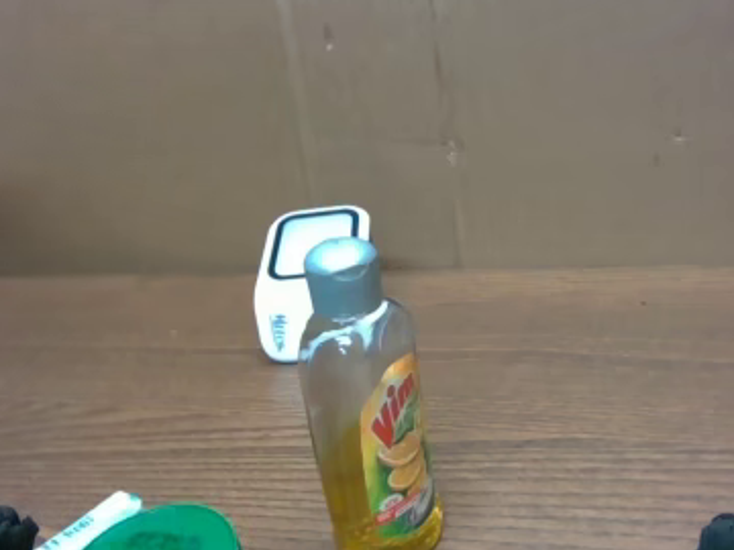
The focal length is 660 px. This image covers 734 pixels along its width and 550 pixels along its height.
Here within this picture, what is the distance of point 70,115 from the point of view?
2.453 ft

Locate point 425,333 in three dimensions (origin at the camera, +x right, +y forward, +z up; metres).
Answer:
(0.048, 0.541, -0.048)

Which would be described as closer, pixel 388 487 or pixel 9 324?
pixel 388 487

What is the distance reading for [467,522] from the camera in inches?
13.41

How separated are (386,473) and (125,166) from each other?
576 mm

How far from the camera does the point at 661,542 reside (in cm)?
30.8

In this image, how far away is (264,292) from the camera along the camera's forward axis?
0.52m

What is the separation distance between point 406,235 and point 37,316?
1.317 feet

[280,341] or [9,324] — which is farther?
[9,324]

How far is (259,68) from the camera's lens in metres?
0.64

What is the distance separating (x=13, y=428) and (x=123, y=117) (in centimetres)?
36.1

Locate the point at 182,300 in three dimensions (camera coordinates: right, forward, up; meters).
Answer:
(-0.190, 0.686, -0.027)

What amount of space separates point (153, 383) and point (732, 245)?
499 mm

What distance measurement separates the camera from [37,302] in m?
0.75

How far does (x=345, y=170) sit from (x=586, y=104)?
230 mm

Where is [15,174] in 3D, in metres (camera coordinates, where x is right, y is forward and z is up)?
(-0.429, 0.818, 0.122)

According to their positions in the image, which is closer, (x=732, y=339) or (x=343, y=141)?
(x=732, y=339)

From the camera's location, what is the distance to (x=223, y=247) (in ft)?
2.44

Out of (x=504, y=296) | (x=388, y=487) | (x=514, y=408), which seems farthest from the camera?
(x=504, y=296)

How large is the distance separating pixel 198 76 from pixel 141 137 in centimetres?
10.7

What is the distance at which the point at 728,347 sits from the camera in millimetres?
450

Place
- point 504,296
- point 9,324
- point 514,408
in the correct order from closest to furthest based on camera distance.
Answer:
1. point 514,408
2. point 504,296
3. point 9,324

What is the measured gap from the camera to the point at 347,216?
56.6 cm
